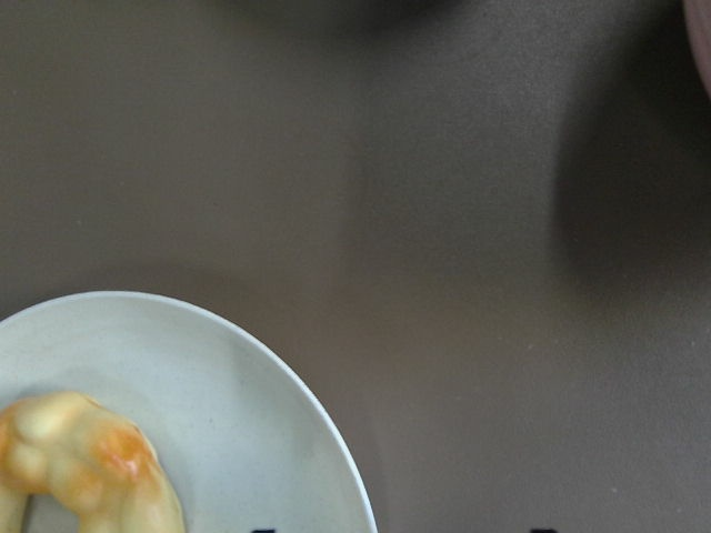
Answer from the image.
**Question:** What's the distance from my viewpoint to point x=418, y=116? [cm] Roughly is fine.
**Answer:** 20 cm.

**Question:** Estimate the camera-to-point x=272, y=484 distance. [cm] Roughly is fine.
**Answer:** 19 cm.

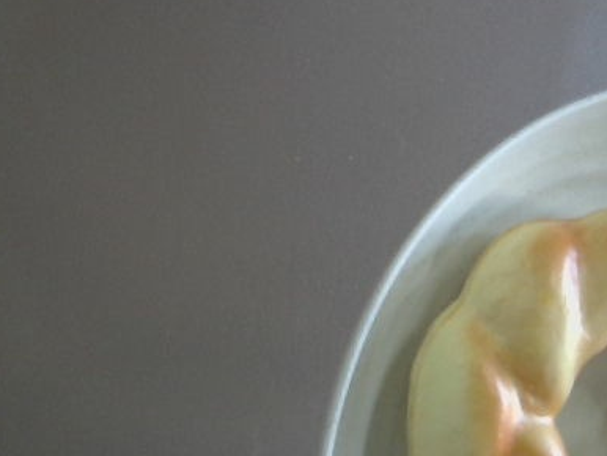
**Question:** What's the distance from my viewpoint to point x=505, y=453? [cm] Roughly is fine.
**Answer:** 15 cm.

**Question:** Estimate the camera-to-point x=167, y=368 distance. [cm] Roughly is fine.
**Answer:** 32 cm.

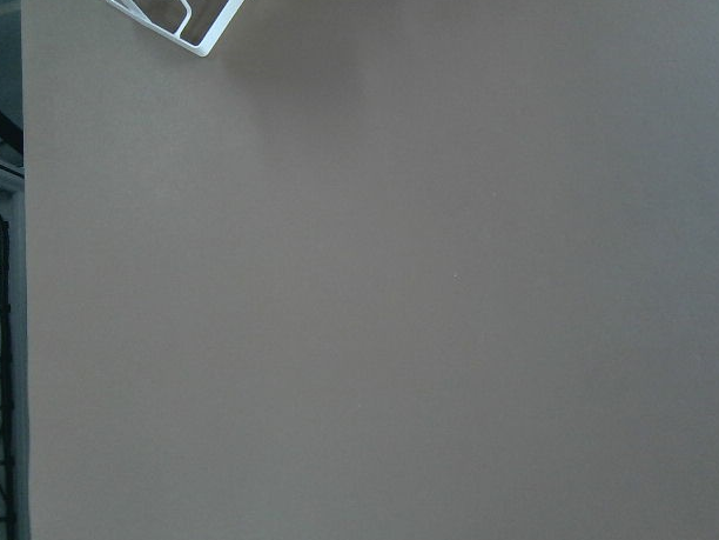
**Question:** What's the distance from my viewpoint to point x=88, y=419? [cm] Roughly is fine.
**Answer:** 42 cm.

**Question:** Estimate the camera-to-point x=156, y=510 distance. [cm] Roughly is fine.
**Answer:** 40 cm.

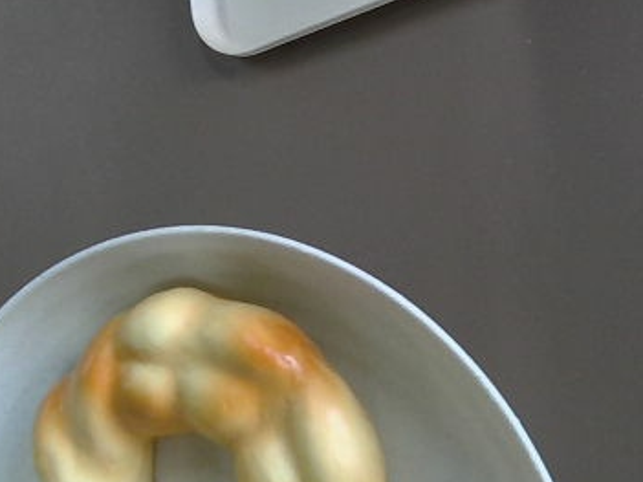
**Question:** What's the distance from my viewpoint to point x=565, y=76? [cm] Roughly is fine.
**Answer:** 38 cm.

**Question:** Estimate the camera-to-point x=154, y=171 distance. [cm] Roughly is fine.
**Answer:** 48 cm.

